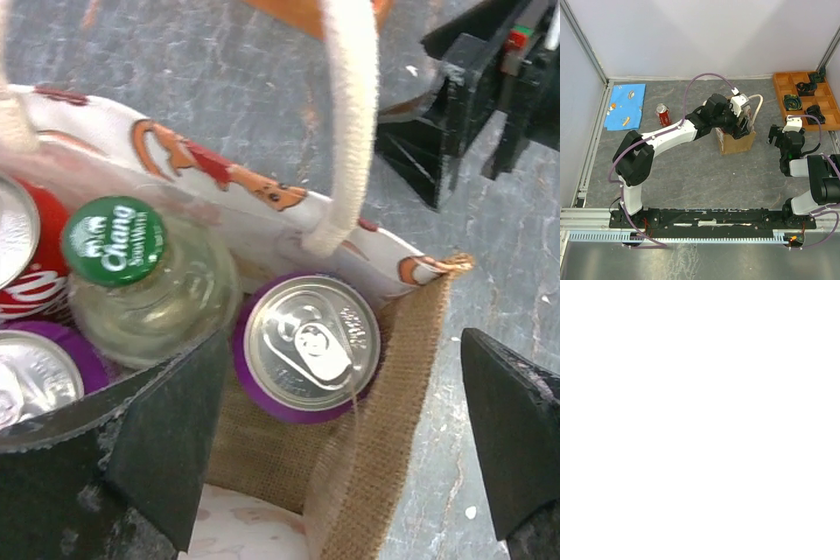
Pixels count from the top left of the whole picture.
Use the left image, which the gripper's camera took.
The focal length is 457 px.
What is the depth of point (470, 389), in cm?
13.5
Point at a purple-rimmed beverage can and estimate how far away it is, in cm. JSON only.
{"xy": [309, 346], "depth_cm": 18.1}
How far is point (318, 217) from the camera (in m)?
0.157
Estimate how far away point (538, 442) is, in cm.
8.7
